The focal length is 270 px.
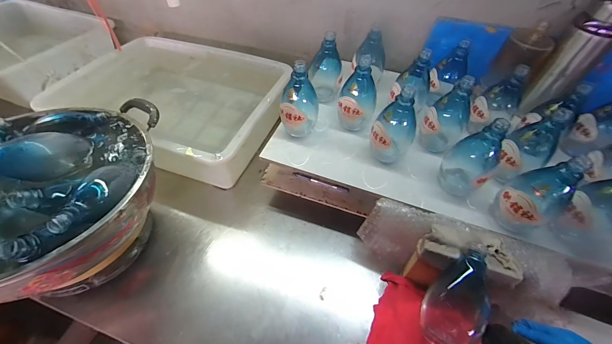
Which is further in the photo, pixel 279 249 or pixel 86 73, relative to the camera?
pixel 86 73

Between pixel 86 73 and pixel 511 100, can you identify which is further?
pixel 86 73

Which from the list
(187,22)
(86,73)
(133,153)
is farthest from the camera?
(187,22)

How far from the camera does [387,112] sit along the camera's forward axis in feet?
1.461

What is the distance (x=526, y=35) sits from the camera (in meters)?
0.517

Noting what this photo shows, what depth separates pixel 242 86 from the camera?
0.760 meters

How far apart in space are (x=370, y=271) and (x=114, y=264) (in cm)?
44.9

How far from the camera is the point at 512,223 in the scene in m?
0.448

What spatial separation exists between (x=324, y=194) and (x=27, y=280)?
0.439m

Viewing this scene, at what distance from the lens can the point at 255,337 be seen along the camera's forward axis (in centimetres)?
42.0

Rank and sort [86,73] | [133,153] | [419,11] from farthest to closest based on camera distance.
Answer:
[86,73], [419,11], [133,153]

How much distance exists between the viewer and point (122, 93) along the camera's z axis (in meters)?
0.712

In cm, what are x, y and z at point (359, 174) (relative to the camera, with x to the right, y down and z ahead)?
(11.6, 0.5, 58.1)

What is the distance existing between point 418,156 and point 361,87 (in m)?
0.174

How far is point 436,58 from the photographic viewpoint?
0.636 metres

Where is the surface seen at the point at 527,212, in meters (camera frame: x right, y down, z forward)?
(0.322, 0.058, 0.387)

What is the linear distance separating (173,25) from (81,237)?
755 mm

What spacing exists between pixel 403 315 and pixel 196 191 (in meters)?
0.489

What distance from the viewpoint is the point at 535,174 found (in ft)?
1.340

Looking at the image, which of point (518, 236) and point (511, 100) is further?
point (511, 100)

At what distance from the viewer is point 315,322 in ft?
1.443

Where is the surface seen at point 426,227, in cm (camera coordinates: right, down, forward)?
(19.0, 8.8, 42.0)

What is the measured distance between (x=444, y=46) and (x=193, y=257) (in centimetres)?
70.1
